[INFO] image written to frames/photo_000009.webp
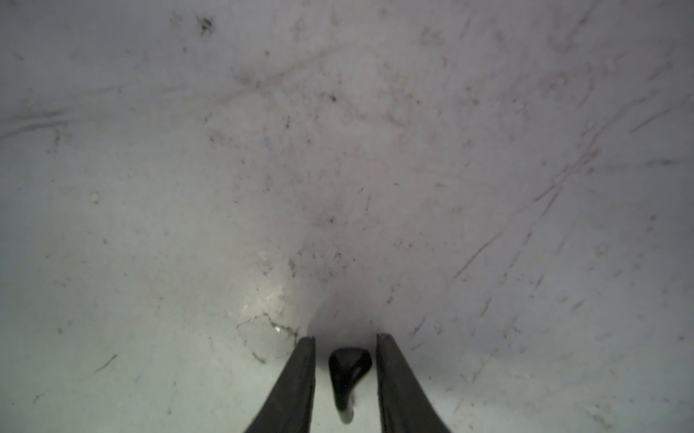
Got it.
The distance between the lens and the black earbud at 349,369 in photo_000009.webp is 9.3 centimetres.
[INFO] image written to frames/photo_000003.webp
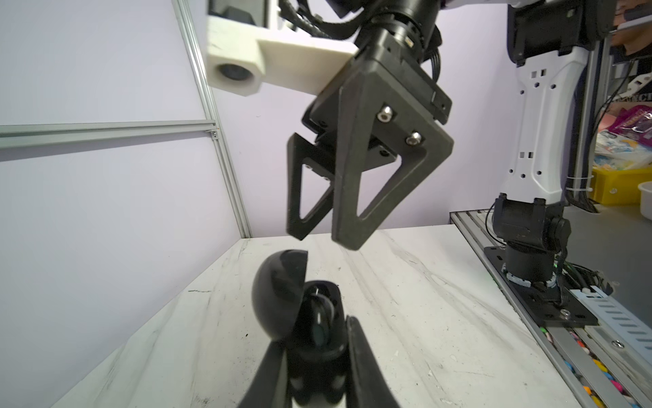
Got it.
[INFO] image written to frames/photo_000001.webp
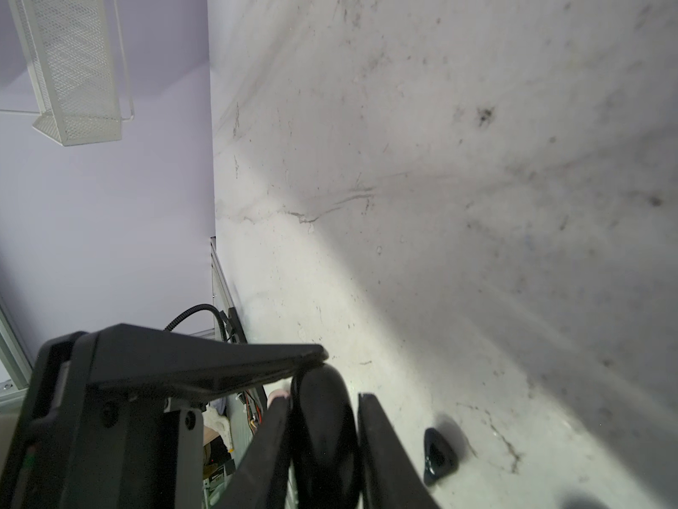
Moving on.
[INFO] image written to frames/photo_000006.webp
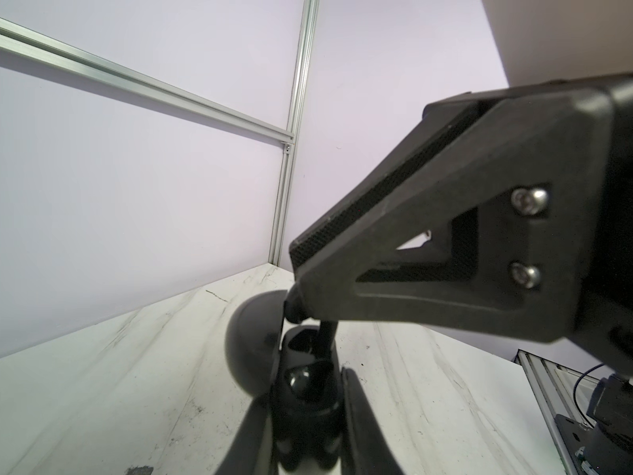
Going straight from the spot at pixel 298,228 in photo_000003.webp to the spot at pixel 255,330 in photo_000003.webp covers 33.5 centimetres.
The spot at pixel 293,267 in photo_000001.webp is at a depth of 25.2 centimetres.
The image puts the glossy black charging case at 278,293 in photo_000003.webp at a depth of 8.3 centimetres.
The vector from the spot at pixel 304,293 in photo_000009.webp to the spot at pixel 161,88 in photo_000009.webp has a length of 8.5 centimetres.
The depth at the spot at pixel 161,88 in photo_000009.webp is 8.4 centimetres.
